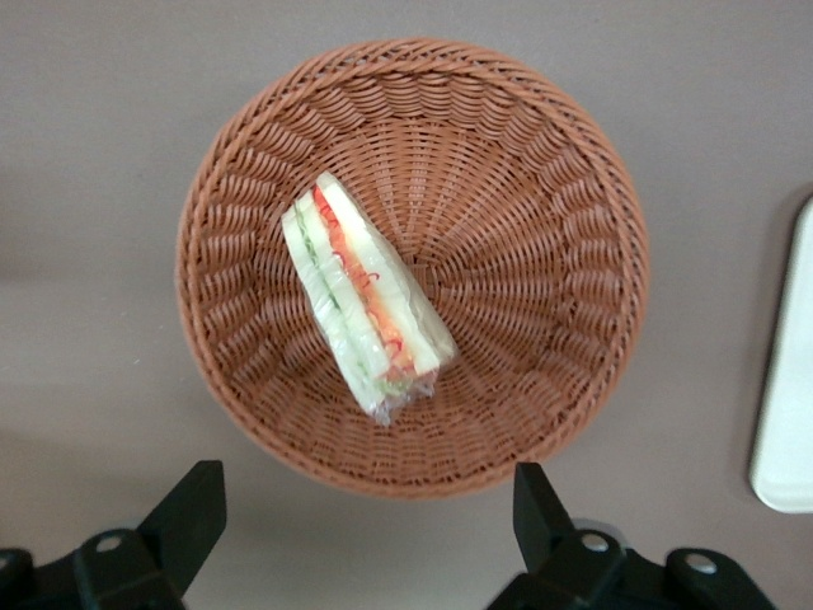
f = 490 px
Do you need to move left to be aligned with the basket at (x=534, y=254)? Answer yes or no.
No
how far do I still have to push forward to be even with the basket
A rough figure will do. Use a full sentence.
Projected onto the approach axis, the distance from the fingertips to the basket comes to 19 centimeters.
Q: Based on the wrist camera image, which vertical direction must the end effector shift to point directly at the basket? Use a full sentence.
In the wrist camera frame, the gripper points at the basket by going up.
